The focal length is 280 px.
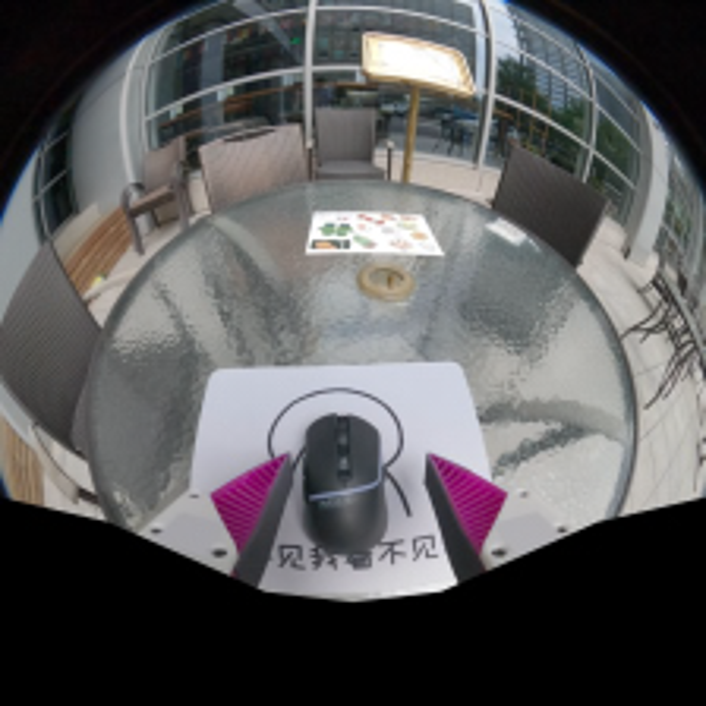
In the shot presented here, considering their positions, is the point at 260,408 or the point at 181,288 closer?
the point at 260,408

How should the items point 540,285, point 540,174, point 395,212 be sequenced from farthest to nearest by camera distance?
point 540,174
point 395,212
point 540,285

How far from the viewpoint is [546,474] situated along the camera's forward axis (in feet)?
0.664

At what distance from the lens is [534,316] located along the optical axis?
335mm

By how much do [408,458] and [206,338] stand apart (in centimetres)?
26.1

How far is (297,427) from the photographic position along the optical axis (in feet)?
0.778

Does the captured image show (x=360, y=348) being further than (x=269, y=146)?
No

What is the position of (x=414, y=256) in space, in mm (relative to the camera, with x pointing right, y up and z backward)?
(94, 147, -402)

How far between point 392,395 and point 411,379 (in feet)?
0.089

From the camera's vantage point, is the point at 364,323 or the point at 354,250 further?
the point at 354,250

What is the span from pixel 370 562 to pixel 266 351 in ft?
0.760

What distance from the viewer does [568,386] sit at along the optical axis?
0.265 metres

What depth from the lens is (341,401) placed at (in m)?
0.254

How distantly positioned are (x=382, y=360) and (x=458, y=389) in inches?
3.28

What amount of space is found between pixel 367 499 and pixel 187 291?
37.4 cm

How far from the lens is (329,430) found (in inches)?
8.24

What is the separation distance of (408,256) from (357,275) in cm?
9.5

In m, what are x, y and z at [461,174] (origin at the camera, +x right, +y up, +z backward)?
(1.185, 1.944, -2.389)

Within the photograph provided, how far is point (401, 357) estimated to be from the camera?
28.7cm

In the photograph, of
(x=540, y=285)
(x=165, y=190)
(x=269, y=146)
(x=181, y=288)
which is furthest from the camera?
(x=165, y=190)

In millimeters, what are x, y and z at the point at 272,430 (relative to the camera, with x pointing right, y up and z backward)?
(-73, -70, -234)

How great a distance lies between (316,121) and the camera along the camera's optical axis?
5.506ft

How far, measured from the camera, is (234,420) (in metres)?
0.239
